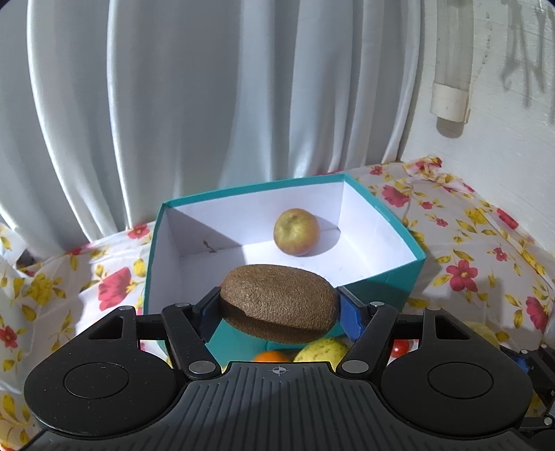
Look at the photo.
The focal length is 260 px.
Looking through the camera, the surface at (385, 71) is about 51.8 centimeters away.
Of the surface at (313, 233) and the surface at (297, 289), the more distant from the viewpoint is the surface at (313, 233).
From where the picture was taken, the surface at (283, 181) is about 38.0 centimeters away.
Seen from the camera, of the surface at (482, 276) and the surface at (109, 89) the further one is the surface at (482, 276).
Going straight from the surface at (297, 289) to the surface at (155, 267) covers 20.5 centimeters.
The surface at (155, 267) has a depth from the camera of 26.6 centimeters.
